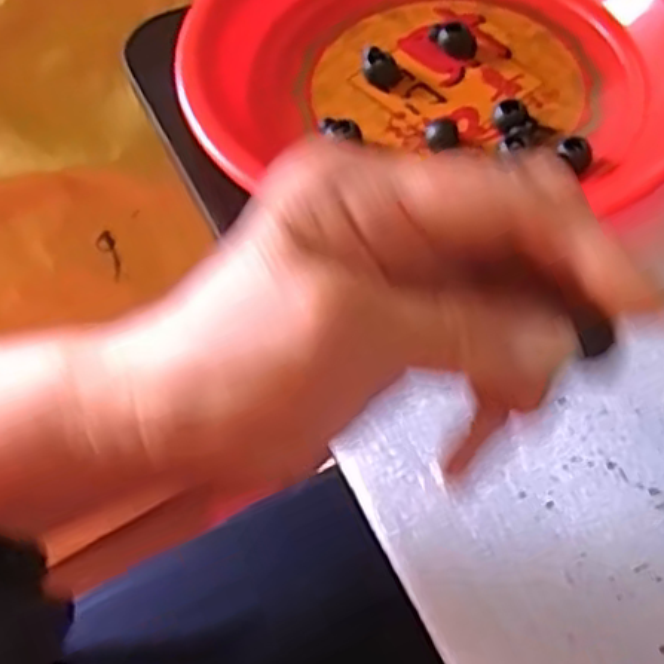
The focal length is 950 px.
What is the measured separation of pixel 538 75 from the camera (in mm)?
431

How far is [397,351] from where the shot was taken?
0.229 meters

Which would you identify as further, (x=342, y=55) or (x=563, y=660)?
(x=342, y=55)

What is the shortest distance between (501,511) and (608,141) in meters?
0.182

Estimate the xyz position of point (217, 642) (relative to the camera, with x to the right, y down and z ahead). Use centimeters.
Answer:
(-5.0, 14.1, 44.1)

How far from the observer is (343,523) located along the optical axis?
1.529ft

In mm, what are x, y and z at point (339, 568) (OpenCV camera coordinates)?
(4, 111, 450)

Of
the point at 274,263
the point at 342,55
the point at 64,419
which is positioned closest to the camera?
the point at 274,263

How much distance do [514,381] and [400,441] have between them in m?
0.089

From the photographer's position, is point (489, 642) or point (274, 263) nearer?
point (274, 263)

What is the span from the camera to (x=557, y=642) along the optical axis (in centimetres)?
28.5

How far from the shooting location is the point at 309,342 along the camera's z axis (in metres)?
0.225

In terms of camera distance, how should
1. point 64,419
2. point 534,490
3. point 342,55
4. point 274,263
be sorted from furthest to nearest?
point 342,55 > point 534,490 > point 64,419 > point 274,263

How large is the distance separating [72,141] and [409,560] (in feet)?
2.025

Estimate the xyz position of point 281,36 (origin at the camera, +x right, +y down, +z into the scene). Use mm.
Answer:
(-23, -140, 457)

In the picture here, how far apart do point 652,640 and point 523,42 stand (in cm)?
28.4

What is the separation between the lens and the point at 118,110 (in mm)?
818

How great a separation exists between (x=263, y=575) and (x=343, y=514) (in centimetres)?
4.7

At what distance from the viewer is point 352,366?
0.228 metres

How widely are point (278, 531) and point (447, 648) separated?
20.5cm

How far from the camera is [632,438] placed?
1.056ft

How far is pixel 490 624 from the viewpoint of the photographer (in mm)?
289

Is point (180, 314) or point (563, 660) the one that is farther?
point (563, 660)
